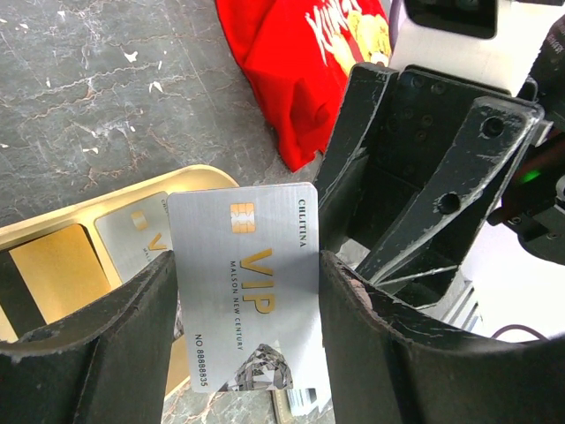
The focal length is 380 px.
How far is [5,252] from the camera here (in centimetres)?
16.1

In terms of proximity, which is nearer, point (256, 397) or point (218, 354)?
point (218, 354)

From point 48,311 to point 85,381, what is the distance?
13.6 cm

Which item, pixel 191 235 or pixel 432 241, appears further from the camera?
pixel 432 241

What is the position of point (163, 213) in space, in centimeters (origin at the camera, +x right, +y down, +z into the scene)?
(-7.6, 0.1, 23.7)

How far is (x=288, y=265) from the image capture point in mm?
143

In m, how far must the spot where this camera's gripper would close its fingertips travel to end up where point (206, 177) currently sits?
0.104

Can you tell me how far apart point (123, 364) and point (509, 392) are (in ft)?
0.225

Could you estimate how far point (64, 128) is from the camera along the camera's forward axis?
20.4 cm

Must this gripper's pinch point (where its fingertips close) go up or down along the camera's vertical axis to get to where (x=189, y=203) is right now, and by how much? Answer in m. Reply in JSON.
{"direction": "up", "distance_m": 0.022}

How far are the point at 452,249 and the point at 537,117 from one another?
2.61 inches

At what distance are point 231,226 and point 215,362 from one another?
0.190 ft

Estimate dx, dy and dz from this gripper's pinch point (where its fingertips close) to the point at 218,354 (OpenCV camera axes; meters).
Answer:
(-0.012, 0.038, 0.003)

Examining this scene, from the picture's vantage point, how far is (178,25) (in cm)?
28.8

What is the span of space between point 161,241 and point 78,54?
0.123 m

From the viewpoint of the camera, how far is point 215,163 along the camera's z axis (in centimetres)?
29.0

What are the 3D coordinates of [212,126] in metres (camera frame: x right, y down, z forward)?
(-0.055, -0.067, 0.296)

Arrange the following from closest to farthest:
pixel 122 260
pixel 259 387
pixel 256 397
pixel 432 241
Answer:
1. pixel 259 387
2. pixel 432 241
3. pixel 122 260
4. pixel 256 397

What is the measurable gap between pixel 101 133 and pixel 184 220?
0.402 feet

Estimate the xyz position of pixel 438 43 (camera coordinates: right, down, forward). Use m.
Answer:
(0.069, -0.075, 0.175)

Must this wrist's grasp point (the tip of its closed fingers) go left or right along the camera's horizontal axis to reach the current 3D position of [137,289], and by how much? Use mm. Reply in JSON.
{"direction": "left", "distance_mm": 26}

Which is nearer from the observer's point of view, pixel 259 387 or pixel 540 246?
pixel 259 387

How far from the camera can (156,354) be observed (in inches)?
4.12

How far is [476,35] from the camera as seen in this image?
166 mm

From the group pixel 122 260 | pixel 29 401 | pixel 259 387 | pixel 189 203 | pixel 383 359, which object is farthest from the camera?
pixel 122 260

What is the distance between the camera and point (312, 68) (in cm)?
42.0

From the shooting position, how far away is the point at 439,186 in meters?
0.161
